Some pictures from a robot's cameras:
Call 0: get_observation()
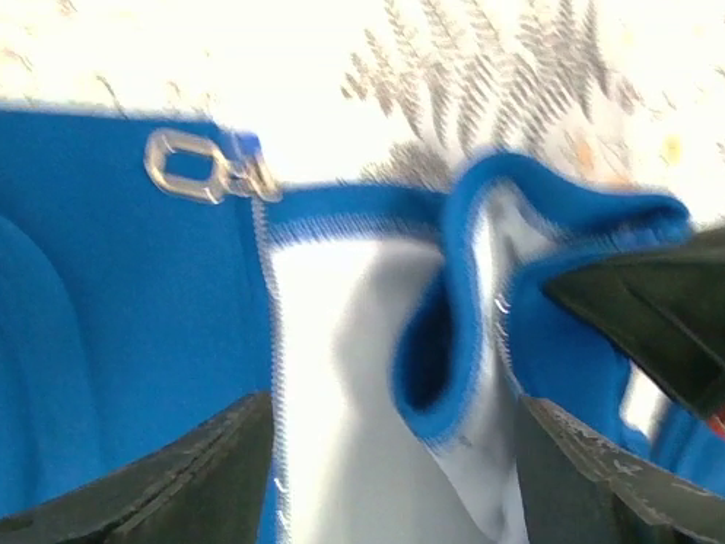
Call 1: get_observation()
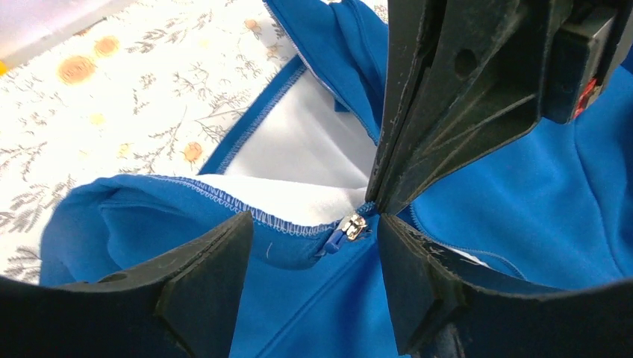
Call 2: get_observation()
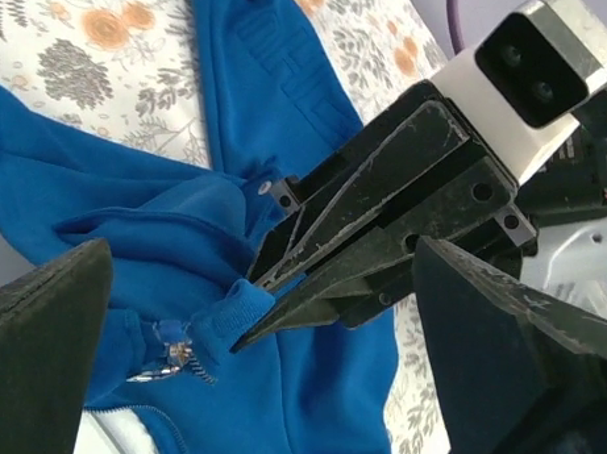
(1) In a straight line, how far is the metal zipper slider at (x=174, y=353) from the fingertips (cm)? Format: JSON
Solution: {"value_cm": 6.8}
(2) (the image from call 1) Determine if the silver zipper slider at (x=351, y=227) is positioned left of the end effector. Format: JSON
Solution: {"value": false}
